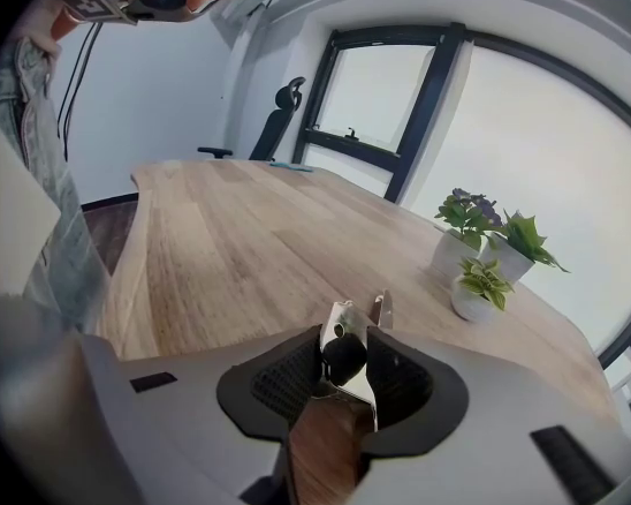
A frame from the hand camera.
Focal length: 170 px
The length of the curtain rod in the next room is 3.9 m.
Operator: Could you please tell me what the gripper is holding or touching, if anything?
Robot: It appears to be holding a shiny metal object with a round black part.
Operator: Now find how far the point at column 367, row 119 is from the black round knob located at column 349, row 369. Answer in m. Reply in plain English.
Robot: I get 1.237 m.
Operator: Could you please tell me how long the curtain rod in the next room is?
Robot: 3.9 m
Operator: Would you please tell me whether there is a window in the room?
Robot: Yes, there is.
Operator: What's the depth to the point at column 415, row 245? Answer in m. Reply in plain English.
Robot: I'd say 0.326 m.
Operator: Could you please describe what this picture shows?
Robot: A gripper is in front of a light wooden table with three small potted plants on it, in a white room with dark-framed windows, an office chair and a person in denim at the left.
